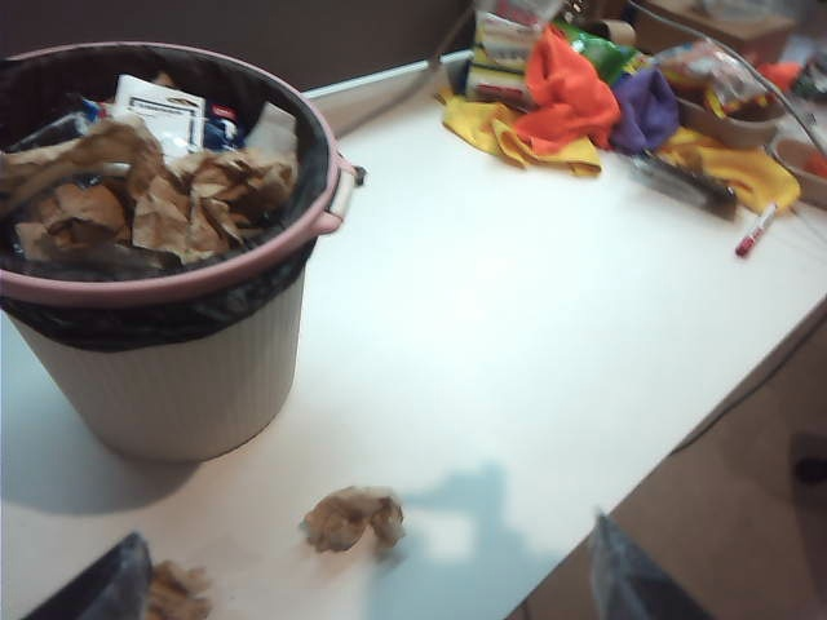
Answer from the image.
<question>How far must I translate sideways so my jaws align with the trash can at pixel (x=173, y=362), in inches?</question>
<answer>Compared with the fingertips, the trash can at pixel (x=173, y=362) sits off to the side by 6.0 in left.</answer>
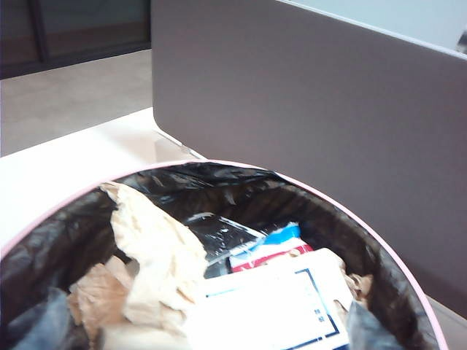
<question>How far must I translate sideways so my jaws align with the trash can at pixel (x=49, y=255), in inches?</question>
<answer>Compared with the fingertips, the trash can at pixel (x=49, y=255) sits off to the side by 4.1 in left.</answer>
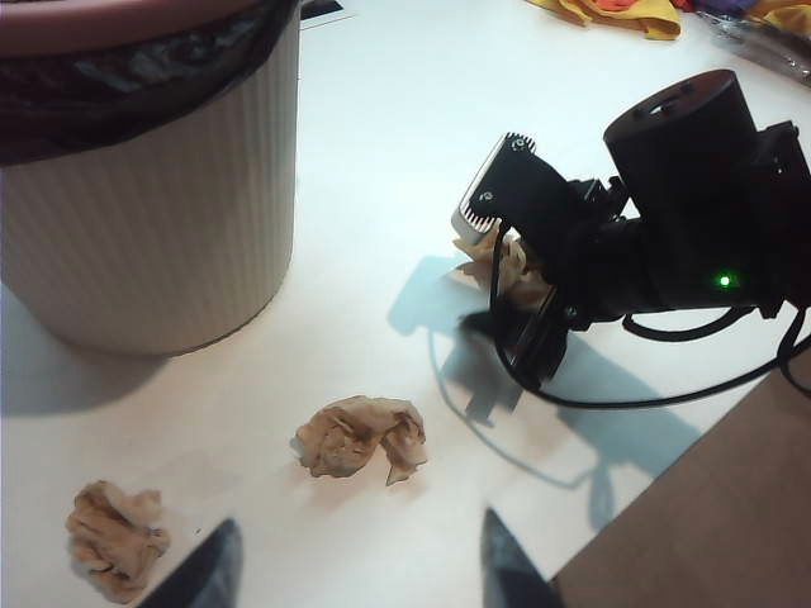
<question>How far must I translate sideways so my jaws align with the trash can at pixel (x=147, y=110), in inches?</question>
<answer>Compared with the fingertips, the trash can at pixel (x=147, y=110) sits off to the side by 3.3 in left.</answer>
